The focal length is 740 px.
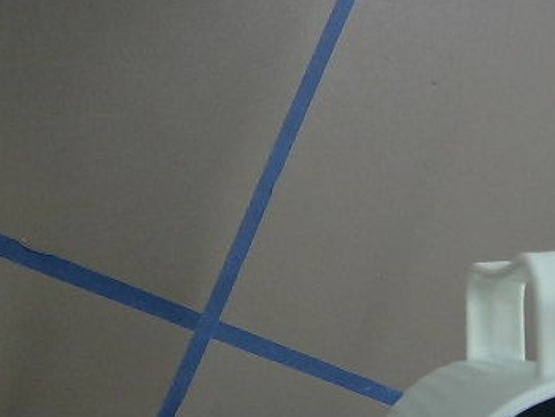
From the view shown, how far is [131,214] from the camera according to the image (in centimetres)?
38.5

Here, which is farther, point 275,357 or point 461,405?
point 275,357

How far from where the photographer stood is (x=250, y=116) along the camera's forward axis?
40.7cm

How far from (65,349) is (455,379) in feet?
0.826

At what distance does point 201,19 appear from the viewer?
1.296 ft

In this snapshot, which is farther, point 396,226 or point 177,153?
point 396,226

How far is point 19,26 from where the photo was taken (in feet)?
1.192

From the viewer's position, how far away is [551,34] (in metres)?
0.483

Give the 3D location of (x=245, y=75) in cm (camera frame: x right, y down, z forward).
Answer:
(-1.7, -7.2, 40.5)

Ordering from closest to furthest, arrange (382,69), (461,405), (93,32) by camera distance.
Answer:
(461,405), (93,32), (382,69)

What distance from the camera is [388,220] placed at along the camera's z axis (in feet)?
1.448

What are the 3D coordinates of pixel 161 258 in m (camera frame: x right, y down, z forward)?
(-0.059, 0.026, 0.392)

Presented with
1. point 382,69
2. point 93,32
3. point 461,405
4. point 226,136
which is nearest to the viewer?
point 461,405

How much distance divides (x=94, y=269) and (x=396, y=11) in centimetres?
22.7

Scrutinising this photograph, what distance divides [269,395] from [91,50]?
0.206 metres

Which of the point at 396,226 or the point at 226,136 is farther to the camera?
the point at 396,226

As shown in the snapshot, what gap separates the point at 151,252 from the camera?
1.280 ft

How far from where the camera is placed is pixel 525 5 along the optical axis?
47.4cm

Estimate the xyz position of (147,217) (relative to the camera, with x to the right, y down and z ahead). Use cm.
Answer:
(-6.6, 0.4, 38.9)

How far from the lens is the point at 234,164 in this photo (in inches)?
15.93

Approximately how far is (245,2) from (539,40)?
0.679 feet

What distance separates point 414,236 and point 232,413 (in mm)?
148

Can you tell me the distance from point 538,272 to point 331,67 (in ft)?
0.962
